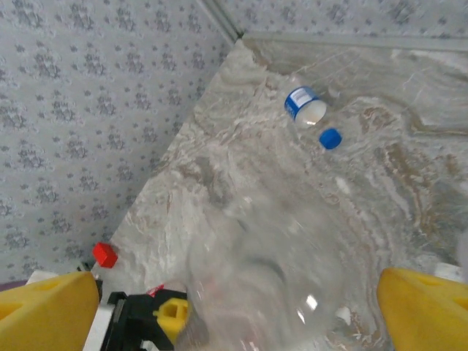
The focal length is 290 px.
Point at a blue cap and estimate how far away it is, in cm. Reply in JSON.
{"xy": [330, 137], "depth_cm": 43.5}
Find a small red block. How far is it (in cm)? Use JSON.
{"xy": [104, 254], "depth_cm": 63.7}
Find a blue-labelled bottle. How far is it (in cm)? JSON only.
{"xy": [303, 106], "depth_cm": 45.9}
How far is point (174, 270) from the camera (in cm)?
54.7
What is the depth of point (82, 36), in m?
0.557
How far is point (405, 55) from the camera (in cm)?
46.1
